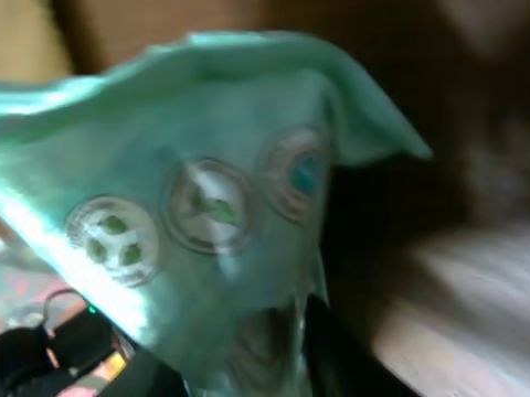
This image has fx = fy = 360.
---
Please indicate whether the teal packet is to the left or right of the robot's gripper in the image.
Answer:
Left
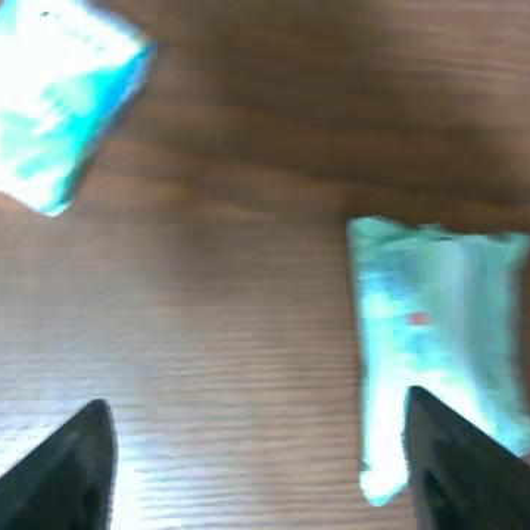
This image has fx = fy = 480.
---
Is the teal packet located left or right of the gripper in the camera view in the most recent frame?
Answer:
Left
